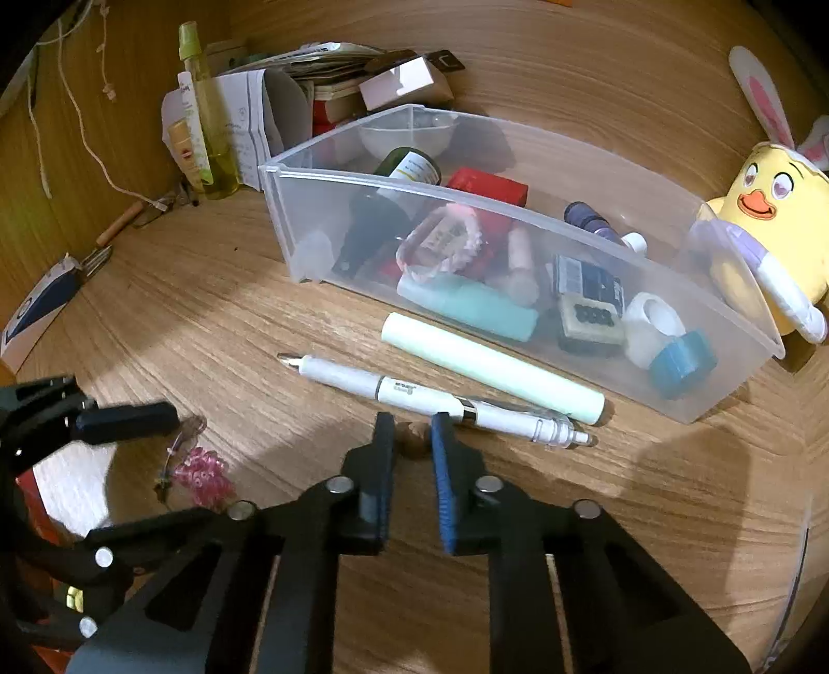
Turn the picture a quarter turn counterclockwise: would the tall yellow-green bottle located at 214,134 be above or below the white pen located at 410,396? below
Which of the image's two halves, right or left, should you print if you want the tall yellow-green bottle located at 214,134 out of the print? right
With pixel rows counted downward from the top edge, which has the larger row number, the pale green tube located at 465,356 or the tall yellow-green bottle located at 214,134? the pale green tube
In a y-up frame laid over the photo, is the y component of the offset vector from the pale green tube located at 465,356 toward the tall yellow-green bottle located at 214,134 positive or negative? positive
